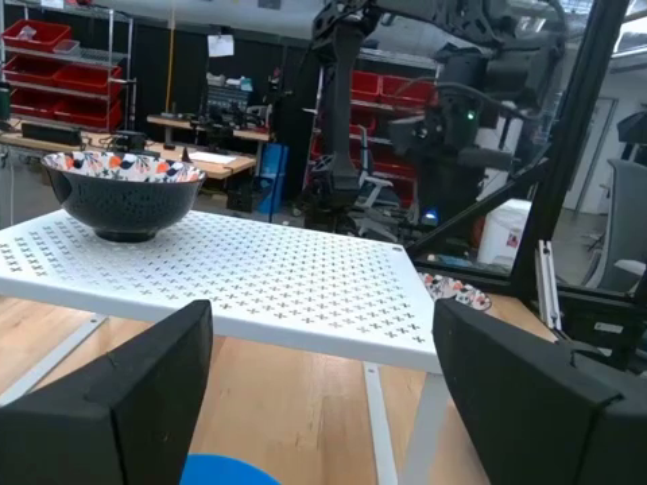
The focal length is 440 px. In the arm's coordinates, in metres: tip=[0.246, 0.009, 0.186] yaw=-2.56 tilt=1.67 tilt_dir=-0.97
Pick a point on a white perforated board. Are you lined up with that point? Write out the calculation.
White perforated board: at (309, 290)
Going straight down, the gripper lands: below the picture
Error right in the picture ≈ 0.012 m
Error up in the picture ≈ 0.173 m
Picture right, in the arm's axes = (cos(yaw), sin(yaw)) = (cos(-2.56), sin(-2.56)) = (-0.836, -0.549)
Picture up, in the arm's axes = (-sin(yaw), cos(yaw)) = (0.549, -0.836)
Move = error right × picture right + error up × picture up = 0.012 × (-0.836, -0.549) + 0.173 × (0.549, -0.836) = (0.085, -0.151) m
Target = tip + move = (0.246, 0.009) + (0.085, -0.151) = (0.331, -0.142) m
Distance to move = √(0.085² + (-0.151)²) = 0.173 m
Lined up (within 0.02 m)? 0.173 ≥ 0.02, so no
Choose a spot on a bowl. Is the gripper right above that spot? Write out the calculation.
Bowl: at (127, 193)
Going straight down, the gripper lands: below the picture
Error right in the picture ≈ -0.118 m
Error up in the picture ≈ 0.188 m
Picture right, in the arm's axes = (cos(yaw), sin(yaw)) = (cos(-2.56), sin(-2.56)) = (-0.836, -0.549)
Picture up, in the arm's axes = (-sin(yaw), cos(yaw)) = (0.549, -0.836)
Move = error right × picture right + error up × picture up = -0.118 × (-0.836, -0.549) + 0.188 × (0.549, -0.836) = (0.202, -0.092) m
Target = tip + move = (0.246, 0.009) + (0.202, -0.092) = (0.448, -0.083) m
Distance to move = √(0.202² + (-0.092)²) = 0.222 m
Lined up (within 0.02 m)? 0.222 ≥ 0.02, so no
